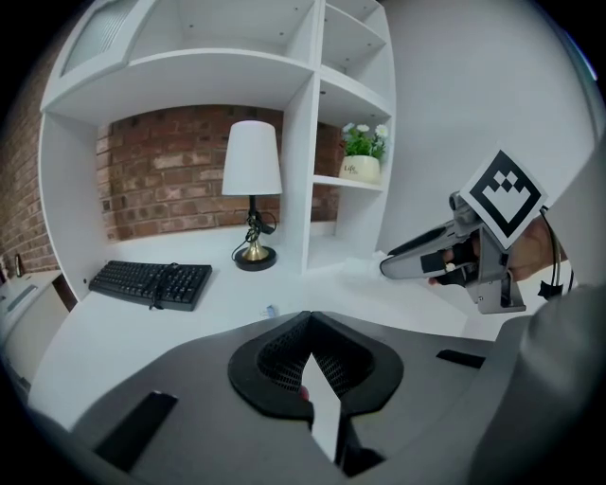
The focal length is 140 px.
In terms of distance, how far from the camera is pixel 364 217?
0.504 m

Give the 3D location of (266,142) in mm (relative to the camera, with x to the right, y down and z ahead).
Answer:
(-94, -229, 287)

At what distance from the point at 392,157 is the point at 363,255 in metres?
0.345

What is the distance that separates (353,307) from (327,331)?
0.238 meters

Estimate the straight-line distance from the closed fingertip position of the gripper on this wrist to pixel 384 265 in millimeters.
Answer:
110

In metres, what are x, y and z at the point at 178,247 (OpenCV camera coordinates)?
(-0.453, 0.022, 0.406)

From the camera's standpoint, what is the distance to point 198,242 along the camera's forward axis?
43.6 centimetres

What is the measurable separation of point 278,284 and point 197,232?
1.151 feet

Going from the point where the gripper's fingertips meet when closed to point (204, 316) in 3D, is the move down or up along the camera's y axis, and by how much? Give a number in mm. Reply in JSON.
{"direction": "down", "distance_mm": 94}

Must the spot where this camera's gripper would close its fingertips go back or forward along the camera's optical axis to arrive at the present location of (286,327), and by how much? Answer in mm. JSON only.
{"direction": "back", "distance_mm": 29}

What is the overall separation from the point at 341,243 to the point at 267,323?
522 mm

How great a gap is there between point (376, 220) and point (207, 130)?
669 millimetres

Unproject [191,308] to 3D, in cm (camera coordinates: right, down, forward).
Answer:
(-23.2, 13.5, 22.7)

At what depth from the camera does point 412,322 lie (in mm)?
243

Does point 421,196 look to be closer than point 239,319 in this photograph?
No

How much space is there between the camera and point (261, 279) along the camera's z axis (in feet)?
1.164

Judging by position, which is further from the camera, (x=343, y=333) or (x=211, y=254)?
(x=211, y=254)

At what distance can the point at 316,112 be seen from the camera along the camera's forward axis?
243 mm

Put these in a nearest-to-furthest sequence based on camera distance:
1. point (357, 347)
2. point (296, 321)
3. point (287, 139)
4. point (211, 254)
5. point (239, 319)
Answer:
point (357, 347) < point (296, 321) < point (239, 319) < point (287, 139) < point (211, 254)

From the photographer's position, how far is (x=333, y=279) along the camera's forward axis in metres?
0.378

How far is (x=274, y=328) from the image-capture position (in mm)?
79

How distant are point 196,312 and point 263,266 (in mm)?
205

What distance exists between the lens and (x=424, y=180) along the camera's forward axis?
0.544 metres

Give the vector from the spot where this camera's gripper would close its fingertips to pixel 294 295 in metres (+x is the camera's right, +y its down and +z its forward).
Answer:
(-0.036, 0.069, 0.206)

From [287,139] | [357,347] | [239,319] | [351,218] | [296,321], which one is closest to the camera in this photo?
[357,347]

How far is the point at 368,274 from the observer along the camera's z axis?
7.54 inches

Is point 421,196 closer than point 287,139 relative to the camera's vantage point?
No
